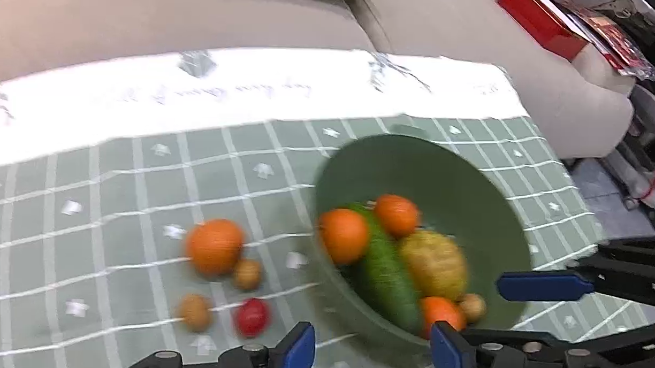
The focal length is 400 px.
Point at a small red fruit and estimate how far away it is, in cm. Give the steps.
Location: (251, 317)
Edge pixels: (240, 304), (263, 330)
Size in pixels = √((263 − 240)² + (330 − 304)²) = 35 px
True size ≈ 2.5 cm
Distance = focal length × true size / size in pixels = 400 × 2.5 / 35 = 28.6 cm
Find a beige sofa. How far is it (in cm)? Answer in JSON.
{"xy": [158, 17], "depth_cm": 44.1}
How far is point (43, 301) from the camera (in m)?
0.225
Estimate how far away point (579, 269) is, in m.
0.192
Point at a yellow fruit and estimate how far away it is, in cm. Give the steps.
Location: (435, 263)
Edge pixels: (417, 228), (456, 302)
Size in pixels = √((456 − 417)² + (302 − 228)²) = 84 px
True size ≈ 6.9 cm
Distance = focal length × true size / size in pixels = 400 × 6.9 / 84 = 32.9 cm
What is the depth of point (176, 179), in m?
0.328
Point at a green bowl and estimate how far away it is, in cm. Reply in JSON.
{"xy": [483, 205], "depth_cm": 36.6}
